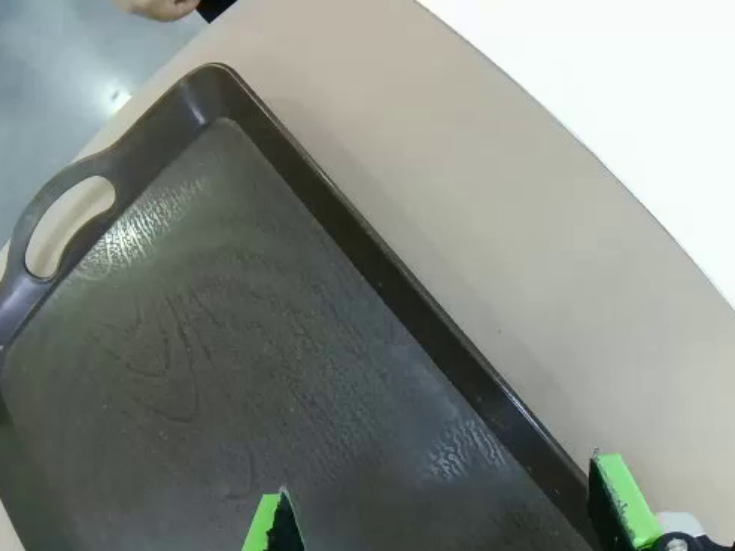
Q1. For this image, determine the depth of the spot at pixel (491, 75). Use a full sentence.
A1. The z-distance from the camera to the spot at pixel (491, 75) is 26.8 cm.

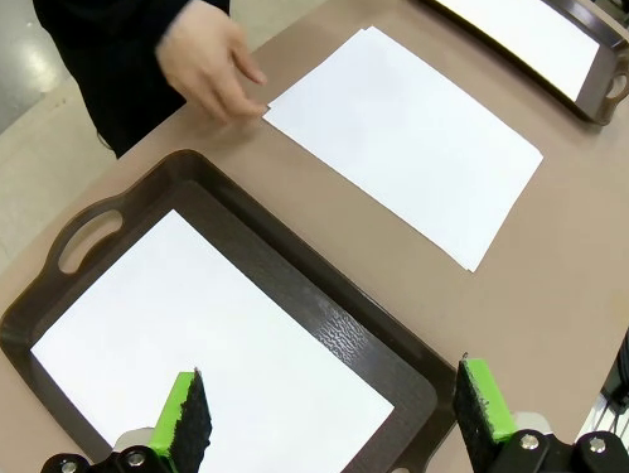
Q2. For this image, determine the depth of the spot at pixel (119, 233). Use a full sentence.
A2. The z-distance from the camera to the spot at pixel (119, 233) is 44.0 cm.

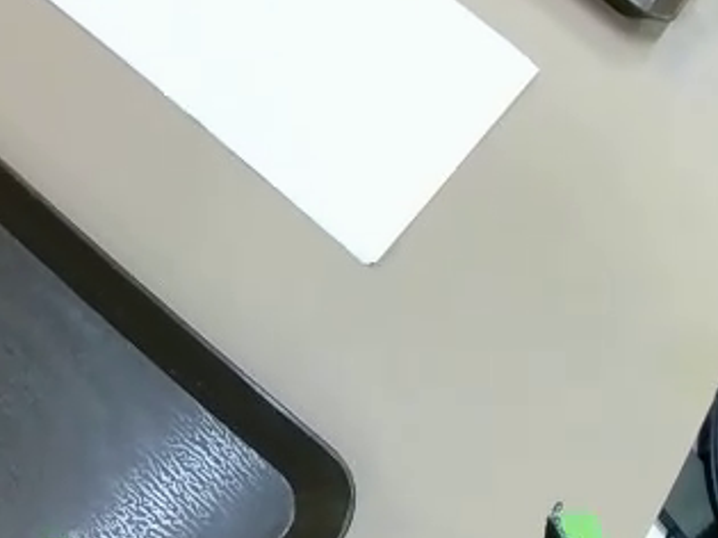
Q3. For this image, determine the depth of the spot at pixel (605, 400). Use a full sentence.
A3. The z-distance from the camera to the spot at pixel (605, 400) is 47.9 cm.

